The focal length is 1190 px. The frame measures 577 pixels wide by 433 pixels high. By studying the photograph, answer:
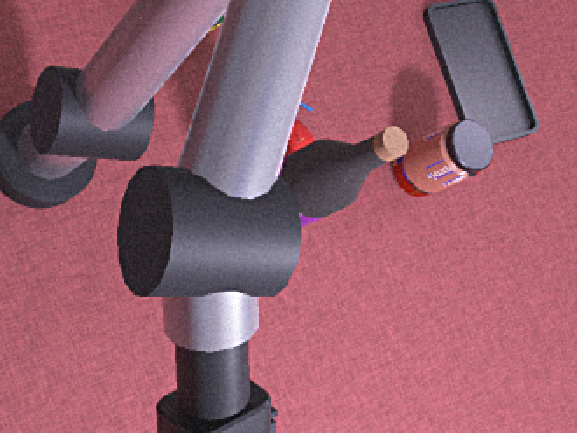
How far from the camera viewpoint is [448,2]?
1.62 meters

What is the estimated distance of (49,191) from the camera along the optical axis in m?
1.23

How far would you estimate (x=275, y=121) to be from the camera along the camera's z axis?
76.1cm

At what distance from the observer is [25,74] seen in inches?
50.55

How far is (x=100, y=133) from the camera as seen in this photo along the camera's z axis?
111.0cm

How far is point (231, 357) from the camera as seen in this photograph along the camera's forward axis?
0.81 meters

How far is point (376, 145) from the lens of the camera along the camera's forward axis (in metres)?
1.13

